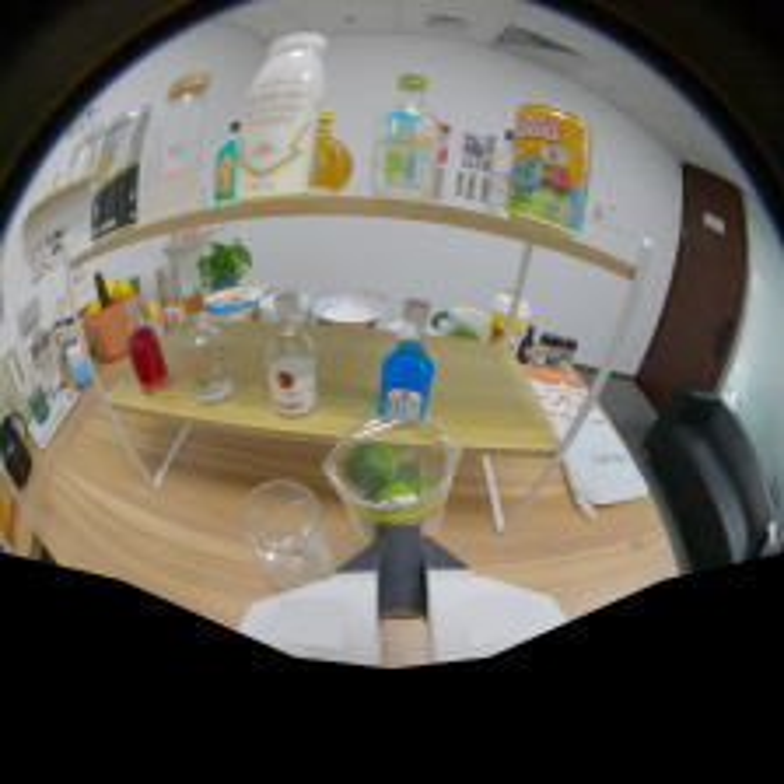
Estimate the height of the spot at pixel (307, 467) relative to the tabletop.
0.0 centimetres
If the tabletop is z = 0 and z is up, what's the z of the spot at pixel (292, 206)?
32.2 centimetres
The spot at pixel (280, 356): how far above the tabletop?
21.7 centimetres
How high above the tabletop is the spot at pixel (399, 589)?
21.7 centimetres
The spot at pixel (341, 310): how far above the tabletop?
6.7 centimetres
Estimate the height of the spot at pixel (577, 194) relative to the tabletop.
35.9 centimetres
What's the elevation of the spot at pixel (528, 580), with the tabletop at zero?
0.0 centimetres
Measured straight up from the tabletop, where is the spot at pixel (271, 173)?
34.5 centimetres
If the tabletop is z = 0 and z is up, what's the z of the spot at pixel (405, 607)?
21.8 centimetres
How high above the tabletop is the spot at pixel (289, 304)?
25.2 centimetres
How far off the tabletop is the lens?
32.9 centimetres
